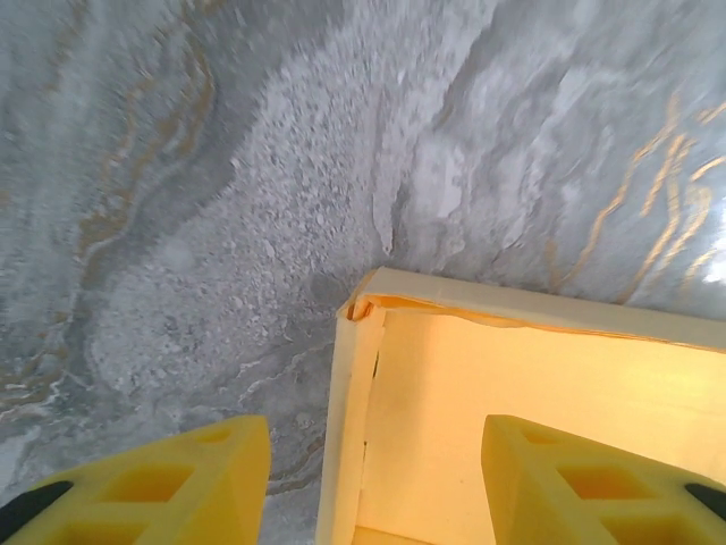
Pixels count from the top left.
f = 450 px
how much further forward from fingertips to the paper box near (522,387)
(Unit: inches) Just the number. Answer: 1.7
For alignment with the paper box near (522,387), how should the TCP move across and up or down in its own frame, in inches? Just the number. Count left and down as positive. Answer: (-1.9, 0.9)
